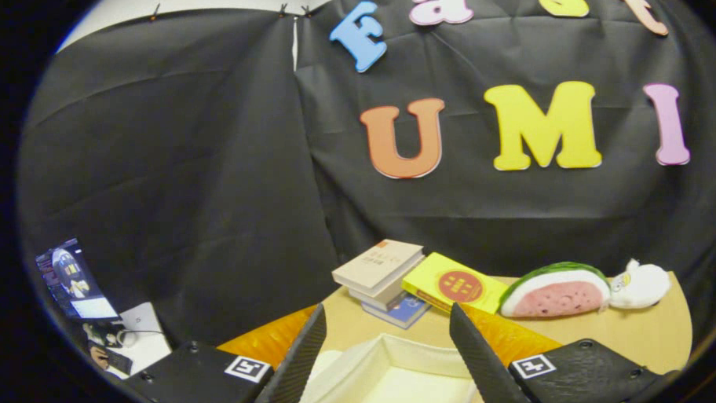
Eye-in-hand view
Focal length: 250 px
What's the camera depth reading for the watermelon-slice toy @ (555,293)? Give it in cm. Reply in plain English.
The depth is 41.8cm.
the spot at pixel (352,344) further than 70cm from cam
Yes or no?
No.
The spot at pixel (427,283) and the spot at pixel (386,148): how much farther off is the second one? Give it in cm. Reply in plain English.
33.5cm, approximately.
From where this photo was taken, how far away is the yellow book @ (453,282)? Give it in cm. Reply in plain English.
61.0cm, roughly.
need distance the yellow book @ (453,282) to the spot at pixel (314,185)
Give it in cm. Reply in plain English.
Around 74.5cm, point to point.
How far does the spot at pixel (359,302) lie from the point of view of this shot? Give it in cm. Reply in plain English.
Depth: 72.4cm.
